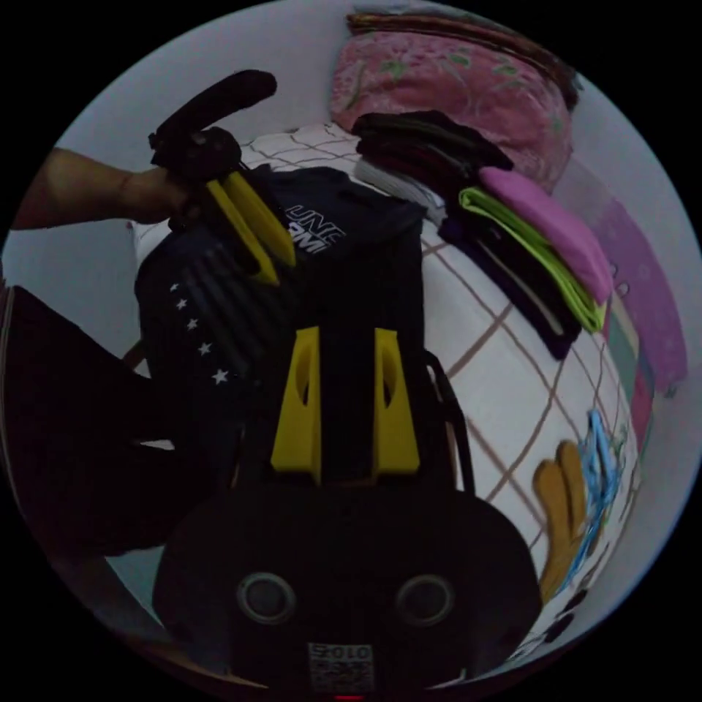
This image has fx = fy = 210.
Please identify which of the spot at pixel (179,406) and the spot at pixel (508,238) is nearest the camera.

the spot at pixel (179,406)

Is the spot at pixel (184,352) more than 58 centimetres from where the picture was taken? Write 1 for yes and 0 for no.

0

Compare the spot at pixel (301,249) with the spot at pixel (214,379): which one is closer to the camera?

the spot at pixel (214,379)

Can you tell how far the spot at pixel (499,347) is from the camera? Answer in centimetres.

38.1 centimetres

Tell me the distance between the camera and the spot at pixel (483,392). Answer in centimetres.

34.0 centimetres

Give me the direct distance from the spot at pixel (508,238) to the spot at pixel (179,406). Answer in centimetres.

76.8 centimetres

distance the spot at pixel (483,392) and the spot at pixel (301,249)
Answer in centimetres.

47.8 centimetres

